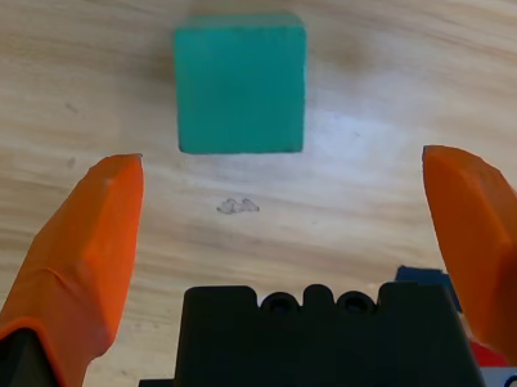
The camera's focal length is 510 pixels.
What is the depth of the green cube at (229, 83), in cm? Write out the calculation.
True size ≈ 3.9 cm
Edge pixels: (176, 83), (305, 83)
Apparent size = 305 − 176 = 129 px
Distance = focal length × true size ÷ apparent size = 510 × 3.9 ÷ 129 = 15.4 cm
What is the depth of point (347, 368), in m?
0.07
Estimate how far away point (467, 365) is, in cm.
6.8
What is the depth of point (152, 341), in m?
0.24
